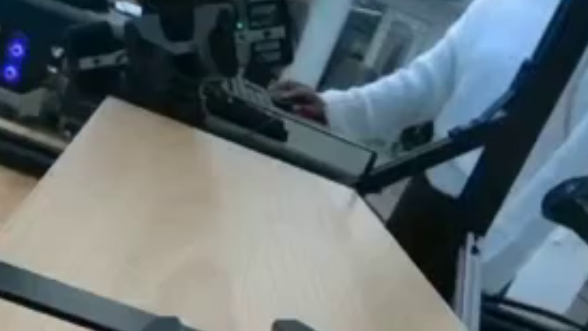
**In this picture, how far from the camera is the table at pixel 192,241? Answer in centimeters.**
About 28.5 centimetres from the camera.

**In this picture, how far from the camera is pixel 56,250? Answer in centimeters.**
About 22.7 centimetres from the camera.

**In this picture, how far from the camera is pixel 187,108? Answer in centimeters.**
About 59.3 centimetres from the camera.

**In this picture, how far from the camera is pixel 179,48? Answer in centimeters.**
About 56.4 centimetres from the camera.

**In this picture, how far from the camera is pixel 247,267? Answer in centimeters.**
About 28.6 centimetres from the camera.

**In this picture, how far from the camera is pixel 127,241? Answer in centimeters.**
About 25.7 centimetres from the camera.

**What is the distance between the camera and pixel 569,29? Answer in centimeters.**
About 72.3 centimetres.

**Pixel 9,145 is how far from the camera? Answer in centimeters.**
85.6 centimetres, roughly.

